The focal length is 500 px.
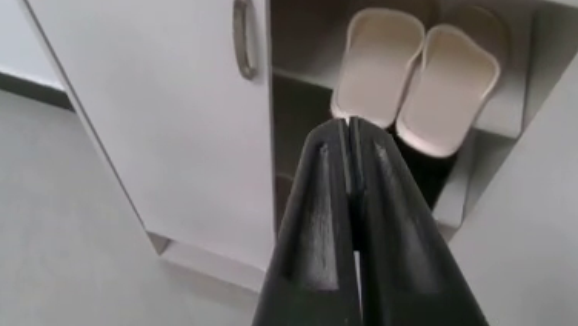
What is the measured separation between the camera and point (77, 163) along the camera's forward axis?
1254mm

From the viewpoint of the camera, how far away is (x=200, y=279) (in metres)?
1.075

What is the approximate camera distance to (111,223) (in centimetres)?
117.5

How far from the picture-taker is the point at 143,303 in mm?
1071

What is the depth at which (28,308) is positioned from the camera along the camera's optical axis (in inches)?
42.21

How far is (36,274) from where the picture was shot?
1.113m

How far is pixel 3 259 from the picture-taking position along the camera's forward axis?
3.718ft

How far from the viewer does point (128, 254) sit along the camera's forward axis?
113.1 centimetres

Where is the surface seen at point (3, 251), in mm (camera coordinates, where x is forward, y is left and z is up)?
(1145, 641, -199)

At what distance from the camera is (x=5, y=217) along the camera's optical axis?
119.0cm

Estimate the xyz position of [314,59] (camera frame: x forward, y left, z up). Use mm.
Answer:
(631, -31, 132)
